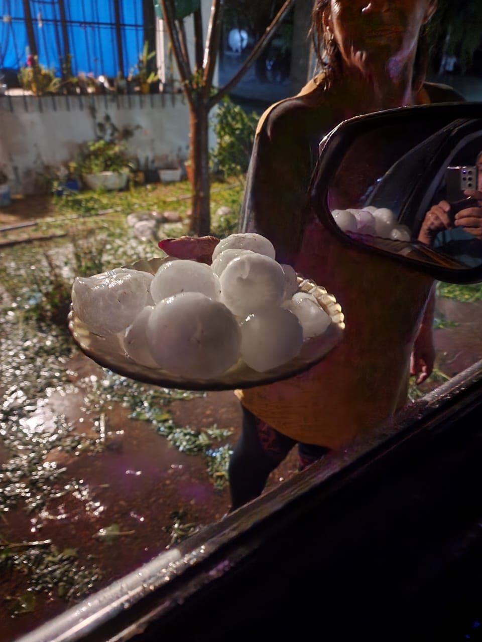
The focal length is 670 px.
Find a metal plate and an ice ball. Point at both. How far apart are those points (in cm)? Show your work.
Metal plate: at (234, 373), depth ≈ 56.5 cm
Ice ball: at (193, 336), depth ≈ 55.6 cm
Gap across the image ≈ 4.7 cm
Depth gap = 56.5 - 55.6 = 0.9 cm
Straight-line distance = sqrt(gap across the image^2 + depth gap^2) = sqrt(4.7^2 + 0.9^2) = 4.8 cm
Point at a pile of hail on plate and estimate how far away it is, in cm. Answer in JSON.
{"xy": [205, 311], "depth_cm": 56.4}
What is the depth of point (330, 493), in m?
0.566
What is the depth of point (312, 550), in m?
0.539
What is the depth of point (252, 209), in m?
0.651
